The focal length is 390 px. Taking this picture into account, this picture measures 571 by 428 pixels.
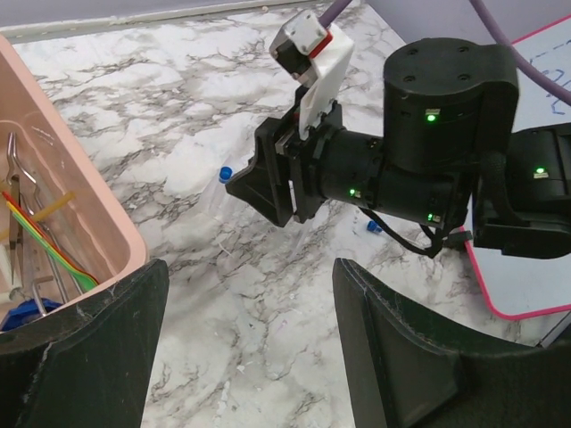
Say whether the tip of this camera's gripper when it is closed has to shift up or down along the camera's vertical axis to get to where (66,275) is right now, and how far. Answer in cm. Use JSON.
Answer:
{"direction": "down", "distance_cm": 3.9}

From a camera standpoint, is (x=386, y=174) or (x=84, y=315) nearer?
(x=84, y=315)

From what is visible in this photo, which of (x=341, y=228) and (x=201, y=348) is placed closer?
(x=201, y=348)

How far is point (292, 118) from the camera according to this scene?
0.290m

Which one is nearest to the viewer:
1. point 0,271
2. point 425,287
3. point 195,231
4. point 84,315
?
point 84,315

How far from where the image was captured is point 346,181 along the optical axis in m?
0.287

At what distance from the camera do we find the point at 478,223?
9.83 inches

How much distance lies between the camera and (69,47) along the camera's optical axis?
54.5 centimetres

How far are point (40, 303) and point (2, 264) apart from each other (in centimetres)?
6.6

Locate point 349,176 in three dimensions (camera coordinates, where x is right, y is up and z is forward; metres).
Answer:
(0.046, 0.028, 0.285)

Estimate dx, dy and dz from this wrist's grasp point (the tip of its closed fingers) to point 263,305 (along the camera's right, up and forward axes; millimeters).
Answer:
(-12, -83, 289)

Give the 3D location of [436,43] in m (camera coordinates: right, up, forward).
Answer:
(0.087, 0.099, 0.226)

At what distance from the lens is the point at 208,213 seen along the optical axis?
475mm

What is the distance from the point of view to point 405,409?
76mm

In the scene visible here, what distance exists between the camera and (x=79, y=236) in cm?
39.0

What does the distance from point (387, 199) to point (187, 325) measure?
25.0 centimetres

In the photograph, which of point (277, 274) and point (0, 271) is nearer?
point (0, 271)

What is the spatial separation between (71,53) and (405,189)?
52.1cm

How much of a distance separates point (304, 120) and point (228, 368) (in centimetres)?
26.3

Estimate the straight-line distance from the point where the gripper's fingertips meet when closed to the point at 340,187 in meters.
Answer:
0.159

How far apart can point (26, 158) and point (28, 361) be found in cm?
44.5

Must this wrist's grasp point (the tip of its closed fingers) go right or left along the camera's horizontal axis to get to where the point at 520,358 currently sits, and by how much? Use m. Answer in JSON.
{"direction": "right", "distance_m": 0.040}

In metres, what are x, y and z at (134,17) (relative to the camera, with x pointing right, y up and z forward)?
(-0.246, 0.319, 0.617)

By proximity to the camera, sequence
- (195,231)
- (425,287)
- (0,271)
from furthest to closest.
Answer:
(425,287), (195,231), (0,271)

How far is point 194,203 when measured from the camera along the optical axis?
0.476m

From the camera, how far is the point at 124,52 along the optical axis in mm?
571

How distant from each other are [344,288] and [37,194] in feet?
1.319
